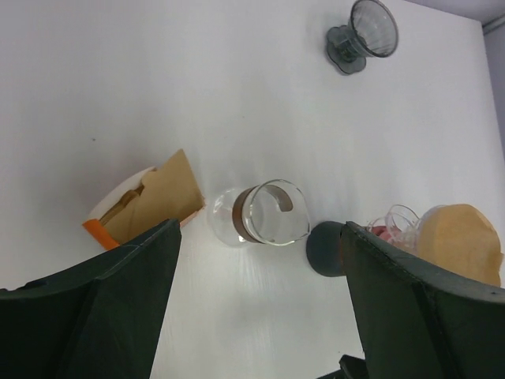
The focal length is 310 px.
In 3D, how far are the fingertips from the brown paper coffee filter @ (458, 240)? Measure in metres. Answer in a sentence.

The Euclidean distance from the gripper fingertips to the brown paper coffee filter @ (458, 240) is 0.259m.

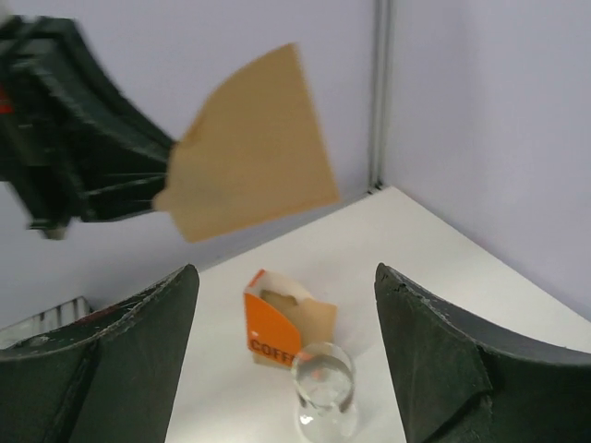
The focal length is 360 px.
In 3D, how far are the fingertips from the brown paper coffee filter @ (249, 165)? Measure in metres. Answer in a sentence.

The Euclidean distance from the gripper fingertips to the brown paper coffee filter @ (249, 165) is 0.090m.

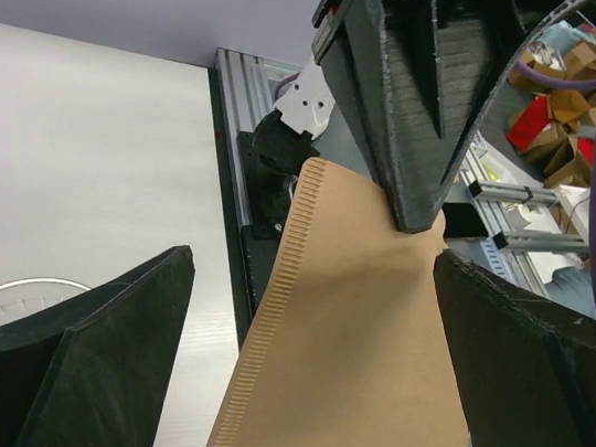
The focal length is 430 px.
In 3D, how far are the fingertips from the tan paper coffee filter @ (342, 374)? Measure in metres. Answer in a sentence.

The Euclidean distance from the gripper fingertips to the tan paper coffee filter @ (342, 374) is 0.042m.

